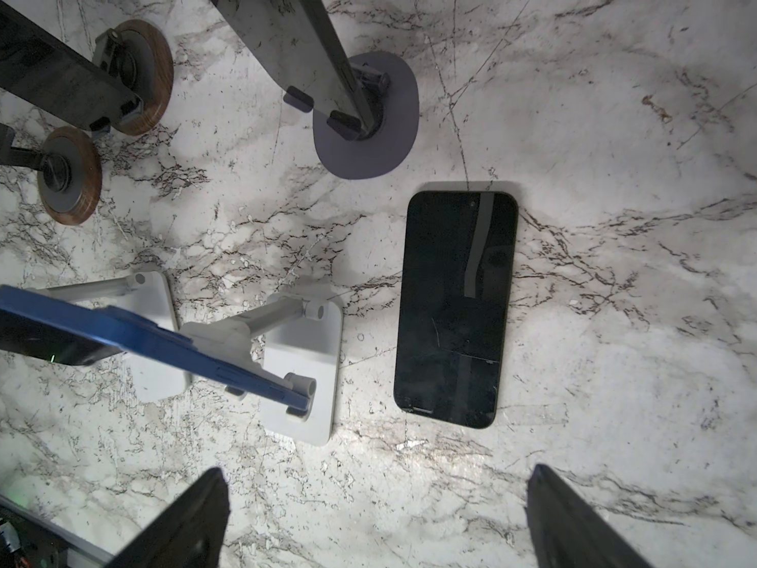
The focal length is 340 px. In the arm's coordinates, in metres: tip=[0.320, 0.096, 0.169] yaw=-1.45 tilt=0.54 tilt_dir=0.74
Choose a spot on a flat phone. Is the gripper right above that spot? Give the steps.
Flat phone: pixel (455, 307)
Where the gripper would land: (438, 364)
Error right in the picture ≈ 0.012 m
Error up in the picture ≈ 0.037 m
Picture right, in the arm's axes = (cos(yaw), sin(yaw)) = (cos(-1.45), sin(-1.45)) = (0.121, -0.993)
Picture up, in the arm's axes = (-sin(yaw), cos(yaw)) = (0.993, 0.121)
Move = error right × picture right + error up × picture up = 0.012 × (0.121, -0.993) + 0.037 × (0.993, 0.121) = (0.038, -0.007) m
New position = tip + move = (0.320, 0.096) + (0.038, -0.007) = (0.358, 0.089) m
Length of the move = √(0.038² + (-0.007)²) = 0.039 m
Lined up (within 0.02 m)? 0.039 ≥ 0.02, so no
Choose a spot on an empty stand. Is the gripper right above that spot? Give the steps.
Empty stand: pixel (66, 175)
Where the gripper would land: (438, 364)
Error right in the picture ≈ -0.372 m
Error up in the picture ≈ 0.155 m
Picture right, in the arm's axes = (cos(yaw), sin(yaw)) = (cos(-1.45), sin(-1.45)) = (0.121, -0.993)
Picture up, in the arm's axes = (-sin(yaw), cos(yaw)) = (0.993, 0.121)
Move = error right × picture right + error up × picture up = -0.372 × (0.121, -0.993) + 0.155 × (0.993, 0.121) = (0.109, 0.388) m
New position = tip + move = (0.320, 0.096) + (0.109, 0.388) = (0.429, 0.484) m
Length of the move = √(0.109² + 0.388²) = 0.403 m
Lined up (within 0.02 m)? 0.403 ≥ 0.02, so no
